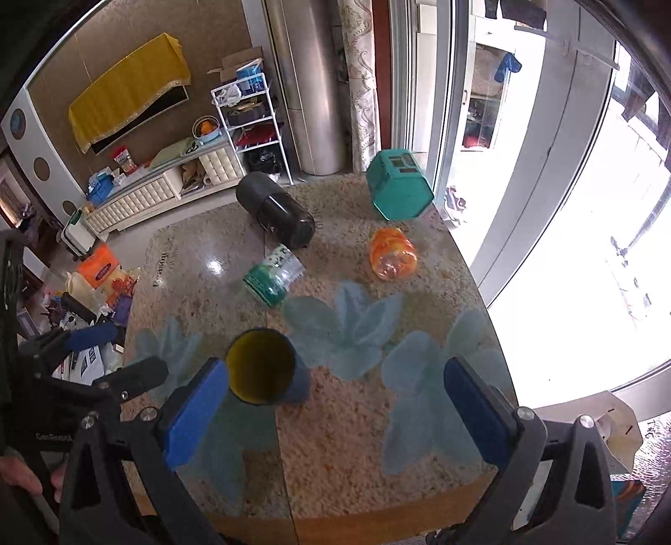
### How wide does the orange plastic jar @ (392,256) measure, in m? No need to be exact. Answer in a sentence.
The true width of the orange plastic jar @ (392,256) is 0.06 m.

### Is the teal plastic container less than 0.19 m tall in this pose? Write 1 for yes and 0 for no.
1

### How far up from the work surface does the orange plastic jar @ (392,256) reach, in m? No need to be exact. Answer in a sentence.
The orange plastic jar @ (392,256) rises 0.07 m from the work surface.

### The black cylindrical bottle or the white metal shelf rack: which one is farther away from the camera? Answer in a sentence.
Of the two, the black cylindrical bottle and the white metal shelf rack, the farther is the white metal shelf rack.

